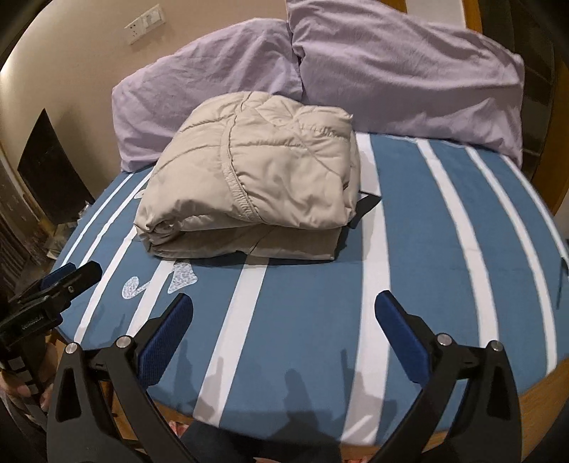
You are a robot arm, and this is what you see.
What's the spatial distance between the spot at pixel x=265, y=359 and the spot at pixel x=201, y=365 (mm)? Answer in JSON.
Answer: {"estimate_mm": 66}
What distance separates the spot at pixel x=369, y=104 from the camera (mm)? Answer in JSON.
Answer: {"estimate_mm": 364}
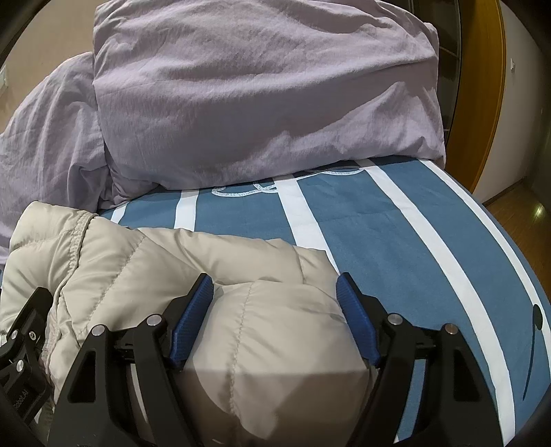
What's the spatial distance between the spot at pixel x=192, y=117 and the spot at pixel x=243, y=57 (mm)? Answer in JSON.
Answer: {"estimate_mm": 91}
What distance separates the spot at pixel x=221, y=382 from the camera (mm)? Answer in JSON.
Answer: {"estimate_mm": 60}
